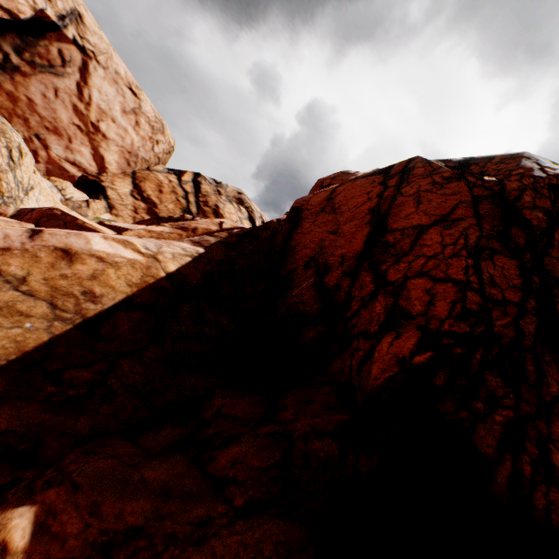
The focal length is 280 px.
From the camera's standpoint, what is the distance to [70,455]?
15.7ft

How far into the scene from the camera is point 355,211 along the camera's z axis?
1178 cm

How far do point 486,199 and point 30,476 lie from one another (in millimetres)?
13192

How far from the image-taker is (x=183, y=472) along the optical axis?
464 cm

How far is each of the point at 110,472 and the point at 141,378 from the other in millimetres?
2824

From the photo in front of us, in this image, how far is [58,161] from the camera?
27.7m

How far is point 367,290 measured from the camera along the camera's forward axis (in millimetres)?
8891

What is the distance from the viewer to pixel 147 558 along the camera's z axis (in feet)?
11.4

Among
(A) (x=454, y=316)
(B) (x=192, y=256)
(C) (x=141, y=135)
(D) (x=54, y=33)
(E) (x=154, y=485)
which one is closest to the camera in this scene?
(E) (x=154, y=485)

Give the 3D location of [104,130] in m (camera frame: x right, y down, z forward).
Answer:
(-18.83, -16.01, 30.05)

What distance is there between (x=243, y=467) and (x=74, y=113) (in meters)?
36.2

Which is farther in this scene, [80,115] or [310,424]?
[80,115]

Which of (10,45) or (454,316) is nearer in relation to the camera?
(454,316)

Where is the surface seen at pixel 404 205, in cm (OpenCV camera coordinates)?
(462, -272, 1031)

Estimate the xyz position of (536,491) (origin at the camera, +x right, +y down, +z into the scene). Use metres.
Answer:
(4.70, 3.87, 5.11)

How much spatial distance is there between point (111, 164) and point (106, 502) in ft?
118

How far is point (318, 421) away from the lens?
602 cm

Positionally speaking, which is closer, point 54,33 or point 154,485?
point 154,485

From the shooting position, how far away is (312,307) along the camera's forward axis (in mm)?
10000

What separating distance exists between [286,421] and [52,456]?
425cm

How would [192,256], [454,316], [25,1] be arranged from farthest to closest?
[25,1] → [192,256] → [454,316]

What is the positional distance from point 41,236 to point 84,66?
31721 mm

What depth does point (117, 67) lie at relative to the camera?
30266mm
